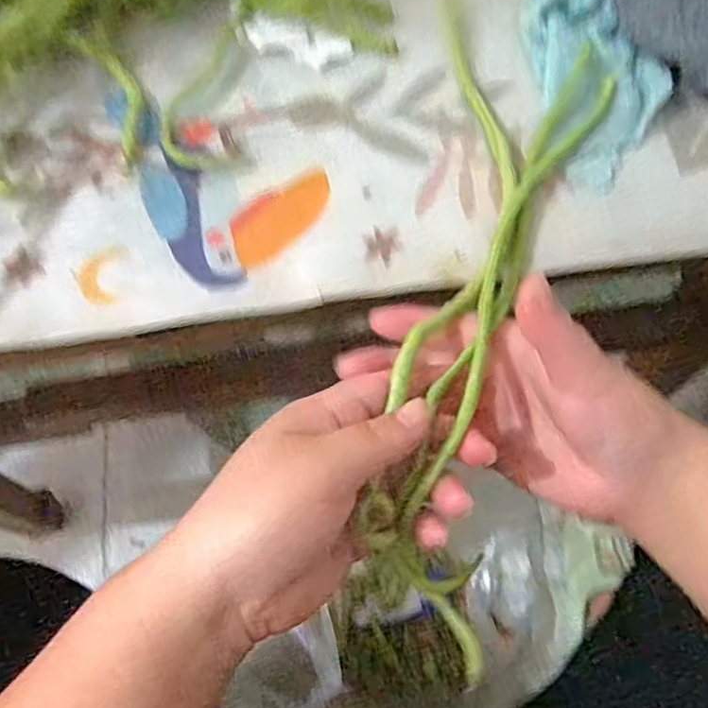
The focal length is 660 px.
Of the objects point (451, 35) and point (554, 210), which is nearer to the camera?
point (554, 210)

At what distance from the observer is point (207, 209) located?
0.338 metres

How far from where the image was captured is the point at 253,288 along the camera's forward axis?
1.046 ft

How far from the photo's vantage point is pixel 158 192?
34.2 cm

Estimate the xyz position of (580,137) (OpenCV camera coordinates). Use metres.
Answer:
(0.117, -0.111, 0.342)

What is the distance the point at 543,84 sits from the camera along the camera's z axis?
0.357 metres

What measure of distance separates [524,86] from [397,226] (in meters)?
0.112

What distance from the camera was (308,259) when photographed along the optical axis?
325 mm

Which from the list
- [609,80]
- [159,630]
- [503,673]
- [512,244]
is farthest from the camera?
[503,673]

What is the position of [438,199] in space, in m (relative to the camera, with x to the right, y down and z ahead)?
(0.043, -0.078, 0.337)

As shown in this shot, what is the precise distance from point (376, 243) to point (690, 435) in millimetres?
165

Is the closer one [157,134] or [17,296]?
[17,296]

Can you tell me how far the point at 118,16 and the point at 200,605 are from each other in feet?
1.061

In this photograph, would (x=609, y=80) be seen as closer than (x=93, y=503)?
Yes

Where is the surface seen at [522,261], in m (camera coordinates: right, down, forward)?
(0.080, -0.044, 0.315)

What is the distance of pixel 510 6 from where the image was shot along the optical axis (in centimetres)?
39.1

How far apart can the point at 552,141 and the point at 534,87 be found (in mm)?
38

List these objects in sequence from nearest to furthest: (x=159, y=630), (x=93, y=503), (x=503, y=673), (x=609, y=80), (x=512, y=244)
(x=159, y=630), (x=512, y=244), (x=609, y=80), (x=503, y=673), (x=93, y=503)

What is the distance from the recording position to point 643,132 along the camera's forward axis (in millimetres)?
347

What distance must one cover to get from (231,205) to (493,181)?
135 millimetres

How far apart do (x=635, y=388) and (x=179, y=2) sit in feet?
1.050

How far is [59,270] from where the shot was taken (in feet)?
1.077

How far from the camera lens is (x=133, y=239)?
1.092ft
